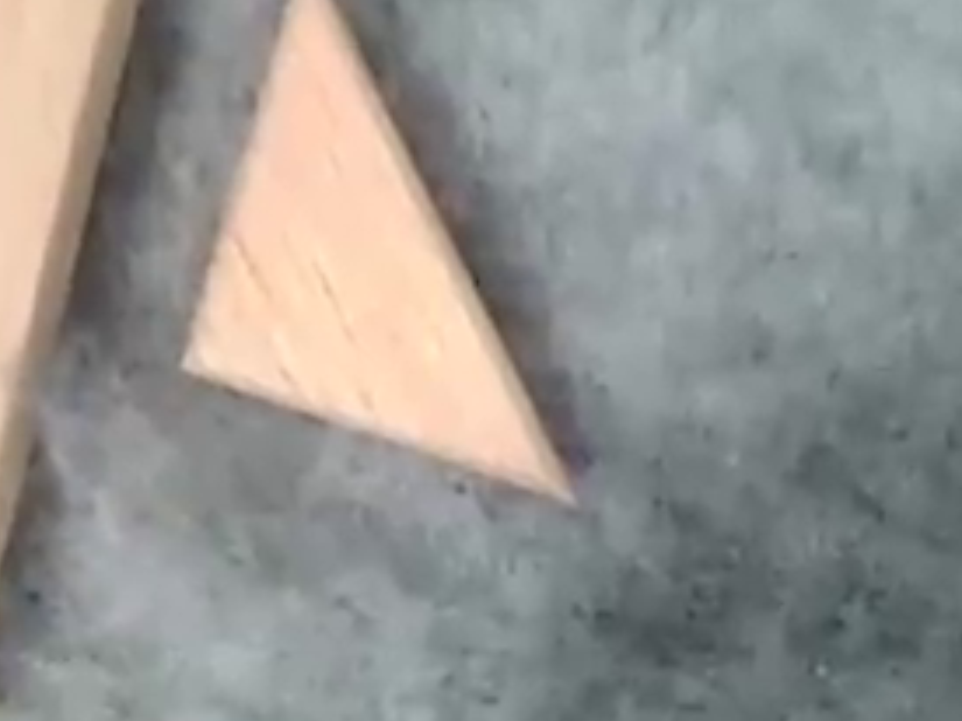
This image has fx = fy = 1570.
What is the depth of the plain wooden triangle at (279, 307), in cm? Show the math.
True size ≈ 2.4 cm
Edges: (185, 354), (443, 227)
Size in the image = √((443 - 185)² + (354 - 227)²) = 288 px
Depth = focal length × true size / size in the image = 1570 × 2.4 / 288 = 13.1 cm
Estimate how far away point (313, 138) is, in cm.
13.0
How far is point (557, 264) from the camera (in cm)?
13.7
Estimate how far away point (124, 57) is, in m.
0.13
